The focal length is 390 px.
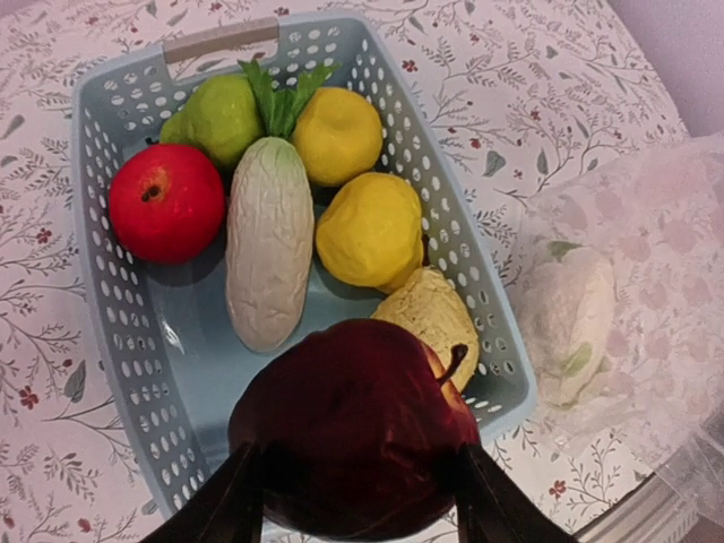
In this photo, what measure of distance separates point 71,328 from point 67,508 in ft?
0.460

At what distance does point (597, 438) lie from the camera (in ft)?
0.935

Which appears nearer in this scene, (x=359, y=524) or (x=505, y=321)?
(x=359, y=524)

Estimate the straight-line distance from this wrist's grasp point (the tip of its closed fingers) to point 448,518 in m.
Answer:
0.218

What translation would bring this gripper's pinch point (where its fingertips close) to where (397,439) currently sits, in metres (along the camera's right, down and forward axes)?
(0.009, -0.010, -0.007)

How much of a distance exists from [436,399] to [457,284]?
0.152m

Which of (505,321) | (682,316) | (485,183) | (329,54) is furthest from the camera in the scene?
(682,316)

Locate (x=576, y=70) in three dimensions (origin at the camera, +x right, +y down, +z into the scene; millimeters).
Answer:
(282, -253, 400)

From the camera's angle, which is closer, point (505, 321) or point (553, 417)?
point (505, 321)

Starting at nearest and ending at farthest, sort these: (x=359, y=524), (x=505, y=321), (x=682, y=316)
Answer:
(x=359, y=524)
(x=505, y=321)
(x=682, y=316)

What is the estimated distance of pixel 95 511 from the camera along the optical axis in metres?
0.197

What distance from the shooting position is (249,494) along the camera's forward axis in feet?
0.260

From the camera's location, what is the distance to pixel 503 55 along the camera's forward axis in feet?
1.225

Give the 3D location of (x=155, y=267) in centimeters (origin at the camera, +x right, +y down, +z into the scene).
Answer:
(-14.4, 0.1, 24.8)

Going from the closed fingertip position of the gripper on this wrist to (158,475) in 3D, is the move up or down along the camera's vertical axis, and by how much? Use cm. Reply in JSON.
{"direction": "down", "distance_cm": 5.1}

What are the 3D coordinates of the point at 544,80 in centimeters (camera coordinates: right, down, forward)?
(21.7, -21.5, 37.8)

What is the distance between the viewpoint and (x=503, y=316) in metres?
0.203

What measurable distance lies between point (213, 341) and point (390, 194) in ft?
0.496

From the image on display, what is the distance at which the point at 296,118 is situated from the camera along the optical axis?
0.233m

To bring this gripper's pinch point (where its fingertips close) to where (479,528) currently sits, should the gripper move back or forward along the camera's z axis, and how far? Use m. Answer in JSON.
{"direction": "back", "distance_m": 0.019}

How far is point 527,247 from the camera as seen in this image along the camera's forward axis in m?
0.314

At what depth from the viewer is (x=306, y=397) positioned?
0.315ft

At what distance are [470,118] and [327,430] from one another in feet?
1.070

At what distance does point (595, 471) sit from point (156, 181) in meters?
0.419

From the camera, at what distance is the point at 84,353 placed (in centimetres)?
22.5

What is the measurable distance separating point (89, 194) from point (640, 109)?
63.2 centimetres

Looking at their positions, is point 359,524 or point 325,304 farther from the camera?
point 325,304
